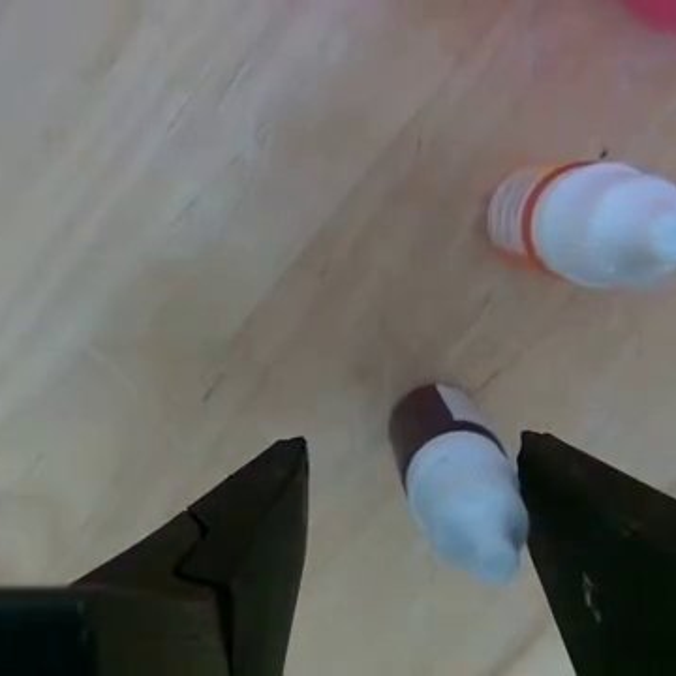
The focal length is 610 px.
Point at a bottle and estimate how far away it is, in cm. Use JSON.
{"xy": [453, 462], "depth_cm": 9.3}
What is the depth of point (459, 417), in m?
0.111
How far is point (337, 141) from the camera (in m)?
0.114
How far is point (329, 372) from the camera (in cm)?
12.8
